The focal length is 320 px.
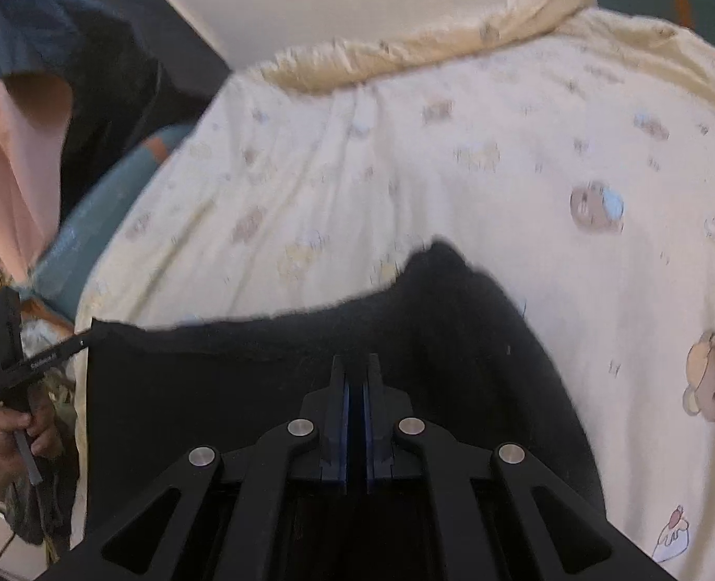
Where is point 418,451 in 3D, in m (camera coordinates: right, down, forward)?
(0.015, 0.040, 0.072)

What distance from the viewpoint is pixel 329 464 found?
0.070 metres

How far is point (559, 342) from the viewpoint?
167mm

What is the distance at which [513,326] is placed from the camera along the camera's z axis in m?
0.161

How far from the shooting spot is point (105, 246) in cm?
44.7

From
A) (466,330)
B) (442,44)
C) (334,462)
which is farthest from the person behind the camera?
(442,44)

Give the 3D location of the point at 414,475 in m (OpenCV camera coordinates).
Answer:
(0.013, 0.044, 0.067)

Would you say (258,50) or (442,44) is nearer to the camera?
(442,44)

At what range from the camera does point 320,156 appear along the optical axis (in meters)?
0.455

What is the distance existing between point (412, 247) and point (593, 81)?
39.9 cm

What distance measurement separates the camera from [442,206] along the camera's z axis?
0.277 m

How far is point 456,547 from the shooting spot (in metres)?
0.043

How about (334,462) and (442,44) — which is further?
(442,44)

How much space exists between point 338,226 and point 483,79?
36.9cm

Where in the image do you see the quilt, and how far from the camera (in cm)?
(526, 170), 25.5 cm

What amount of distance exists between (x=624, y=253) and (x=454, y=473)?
20.7 cm

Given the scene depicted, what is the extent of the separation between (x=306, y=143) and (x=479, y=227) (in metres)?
0.386

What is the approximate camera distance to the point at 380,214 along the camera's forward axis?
312 millimetres

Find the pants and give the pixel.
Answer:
(264, 368)
